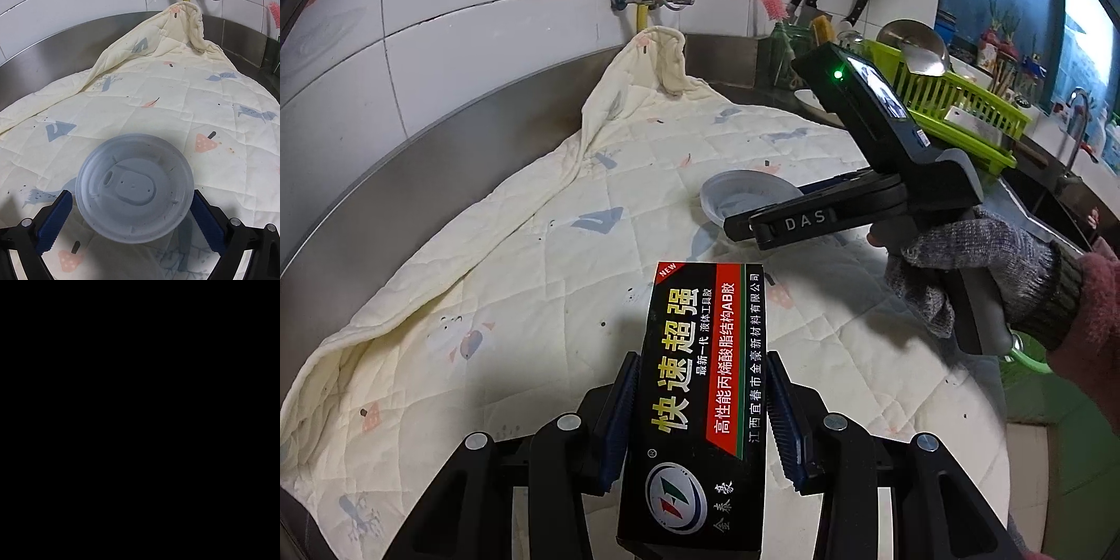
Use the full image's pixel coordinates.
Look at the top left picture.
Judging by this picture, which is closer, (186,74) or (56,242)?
(56,242)

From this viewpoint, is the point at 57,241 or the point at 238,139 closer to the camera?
the point at 57,241

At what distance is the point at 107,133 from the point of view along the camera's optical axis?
0.169 meters

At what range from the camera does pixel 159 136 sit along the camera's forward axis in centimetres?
16.0

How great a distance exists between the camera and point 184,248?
91 millimetres

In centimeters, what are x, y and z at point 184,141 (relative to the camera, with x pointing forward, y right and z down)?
(15.4, 4.7, 0.2)

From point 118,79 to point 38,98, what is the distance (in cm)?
15.0

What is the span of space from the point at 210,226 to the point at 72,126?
187 millimetres

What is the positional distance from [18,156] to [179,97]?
9.60 inches

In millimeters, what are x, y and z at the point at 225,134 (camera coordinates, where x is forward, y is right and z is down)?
(156, 101, -8)

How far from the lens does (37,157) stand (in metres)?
0.156

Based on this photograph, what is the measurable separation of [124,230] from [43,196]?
3.71 inches

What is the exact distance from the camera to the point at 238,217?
3.88 inches

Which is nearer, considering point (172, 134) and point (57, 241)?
point (57, 241)

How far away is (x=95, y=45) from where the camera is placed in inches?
9.86

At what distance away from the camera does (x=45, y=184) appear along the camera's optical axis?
0.435 ft

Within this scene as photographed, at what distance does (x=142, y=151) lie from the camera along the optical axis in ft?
0.435
